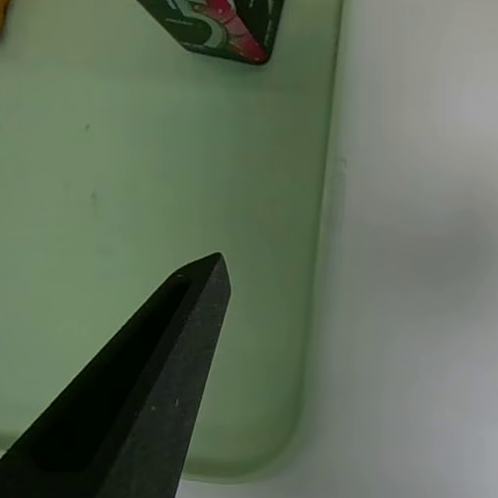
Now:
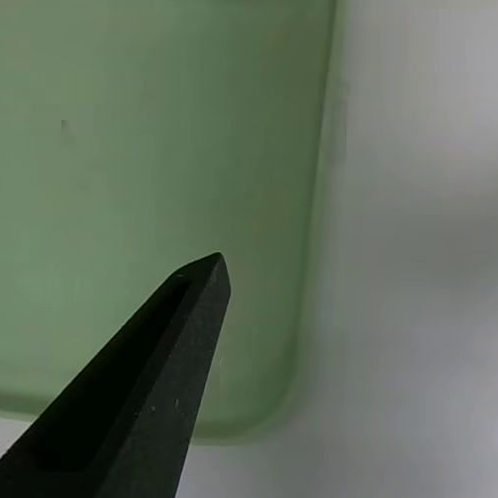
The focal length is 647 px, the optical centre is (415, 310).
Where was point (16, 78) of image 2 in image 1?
[51, 158]
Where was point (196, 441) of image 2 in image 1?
[212, 479]
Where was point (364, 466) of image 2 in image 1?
out of view
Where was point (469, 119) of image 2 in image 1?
[453, 185]
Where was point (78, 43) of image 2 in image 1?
[107, 125]
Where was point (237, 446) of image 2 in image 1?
[249, 483]
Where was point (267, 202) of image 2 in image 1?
[275, 262]
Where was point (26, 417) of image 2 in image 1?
hidden
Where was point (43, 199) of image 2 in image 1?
[74, 264]
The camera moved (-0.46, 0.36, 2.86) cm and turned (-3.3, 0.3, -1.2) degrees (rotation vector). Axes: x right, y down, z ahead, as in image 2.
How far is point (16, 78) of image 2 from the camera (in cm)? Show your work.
Match in image 1: (51, 158)
Lens distortion: small
Without the rotation = (51, 158) rotated by (3.3, -0.3, 1.2) degrees = (44, 110)
Disparity in y = 110 - 78 = 32 px
Pixels from centre = 110 - 310 = -200 px
Depth = (focal length × move down - pixels from centre × move ahead) / disparity = (647 × 0.36 - (-200) × 2.86) / 32 = (232.92 - (-572)) / 32 = 804.92 / 32 = 25.2 cm
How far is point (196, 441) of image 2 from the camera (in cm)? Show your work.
Match in image 1: (212, 479)
Lens distortion: small
Without the rotation = (212, 479) rotated by (3.3, -0.3, 1.2) degrees = (208, 436)
Disparity in x = 208 - 196 = 12 px
Pixels from centre = 208 - 415 = -207 px
Depth = (focal length × move right - pixels from centre × move ahead) / disparity = (647 × (-0.46) - (-207) × 2.86) / 12 = (-297.62 - (-592.02)) / 12 = 294.4 / 12 = 24.5 cm
